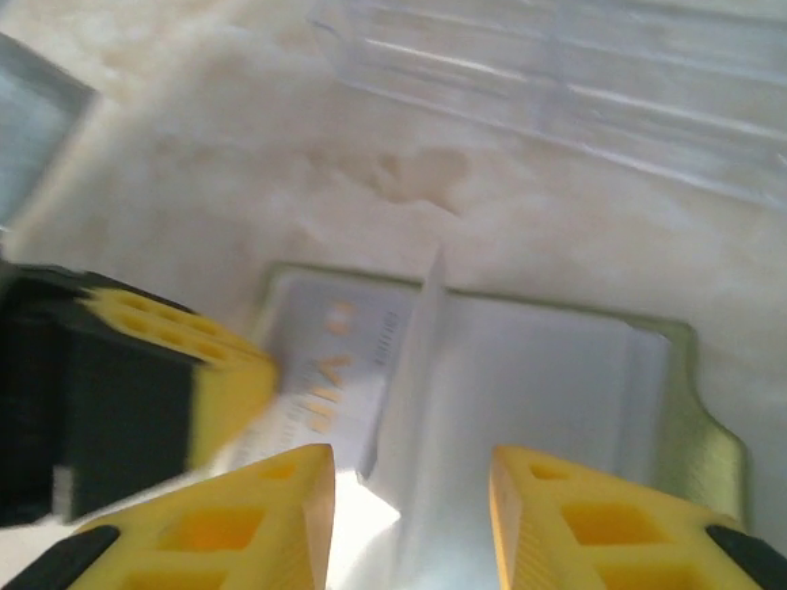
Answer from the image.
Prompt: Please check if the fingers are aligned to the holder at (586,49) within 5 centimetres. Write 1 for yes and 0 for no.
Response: 0

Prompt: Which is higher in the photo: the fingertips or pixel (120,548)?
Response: the fingertips

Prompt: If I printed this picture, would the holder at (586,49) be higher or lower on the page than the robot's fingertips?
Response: higher

